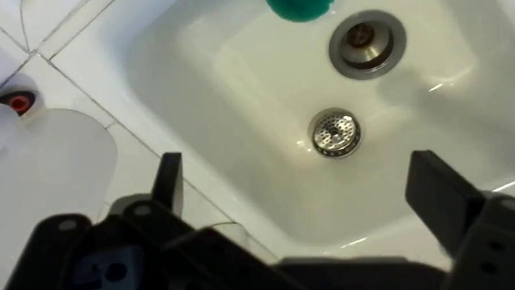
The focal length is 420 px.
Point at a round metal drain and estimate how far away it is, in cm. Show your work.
Position in the image: (334, 133)
Edges: (326, 109), (344, 156)
Apparent span = √((344 - 326)² + (156 - 109)²) = 50 px
Physical span ≈ 8.6 cm
Distance from the camera = focal length × physical span / apparent span = 420 × 8.6 / 50 = 72.2 cm
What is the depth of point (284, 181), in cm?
68.5
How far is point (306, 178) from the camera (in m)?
0.71
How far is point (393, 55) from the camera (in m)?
0.65
